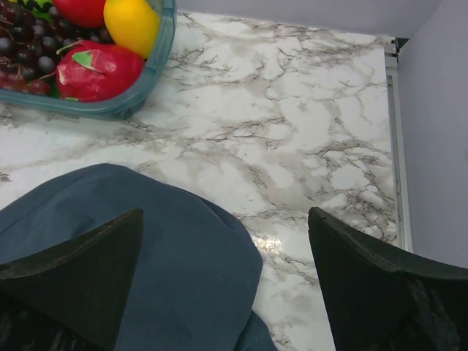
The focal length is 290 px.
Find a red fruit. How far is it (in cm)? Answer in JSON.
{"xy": [85, 14], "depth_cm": 37.8}
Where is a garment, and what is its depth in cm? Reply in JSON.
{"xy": [195, 283], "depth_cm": 36.8}
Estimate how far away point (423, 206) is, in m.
0.433
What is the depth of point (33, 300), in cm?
6.9
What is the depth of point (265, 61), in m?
0.478
